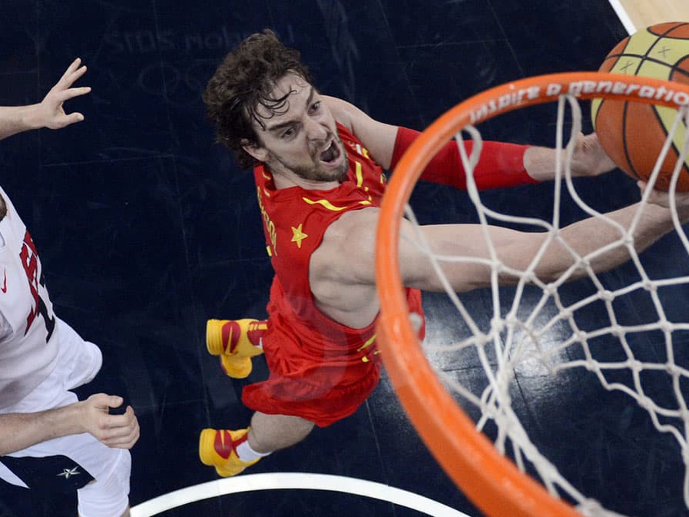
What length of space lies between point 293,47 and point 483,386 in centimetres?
236

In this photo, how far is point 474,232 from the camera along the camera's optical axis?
7.88 ft

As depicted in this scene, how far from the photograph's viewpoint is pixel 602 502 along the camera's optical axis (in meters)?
3.44

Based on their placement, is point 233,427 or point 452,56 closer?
point 233,427

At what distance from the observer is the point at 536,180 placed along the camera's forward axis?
9.74 feet

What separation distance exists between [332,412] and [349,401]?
0.08 meters

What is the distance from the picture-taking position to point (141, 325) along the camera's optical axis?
12.7 ft

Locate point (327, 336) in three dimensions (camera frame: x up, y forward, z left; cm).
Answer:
(-28, 298, 6)

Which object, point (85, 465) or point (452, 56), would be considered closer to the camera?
point (85, 465)

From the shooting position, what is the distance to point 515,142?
4537 mm

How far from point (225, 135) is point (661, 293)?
2.30m

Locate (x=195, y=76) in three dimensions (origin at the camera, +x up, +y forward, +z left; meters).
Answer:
(1.04, 4.77, 0.85)

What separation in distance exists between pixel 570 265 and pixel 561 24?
338cm

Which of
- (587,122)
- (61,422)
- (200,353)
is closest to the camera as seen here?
(61,422)

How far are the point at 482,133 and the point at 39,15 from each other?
2740 millimetres

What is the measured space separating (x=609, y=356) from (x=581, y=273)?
1.58 metres

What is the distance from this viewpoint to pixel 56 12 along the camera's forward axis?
506 centimetres

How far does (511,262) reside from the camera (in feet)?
7.44

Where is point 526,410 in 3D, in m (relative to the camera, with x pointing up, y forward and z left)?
(-0.66, 3.67, -0.79)

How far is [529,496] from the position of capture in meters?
1.37

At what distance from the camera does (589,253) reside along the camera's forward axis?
7.33 feet

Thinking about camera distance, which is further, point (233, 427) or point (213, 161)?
point (213, 161)

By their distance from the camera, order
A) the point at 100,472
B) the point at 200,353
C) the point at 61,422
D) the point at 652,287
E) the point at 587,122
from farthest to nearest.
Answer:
the point at 587,122 → the point at 200,353 → the point at 100,472 → the point at 61,422 → the point at 652,287
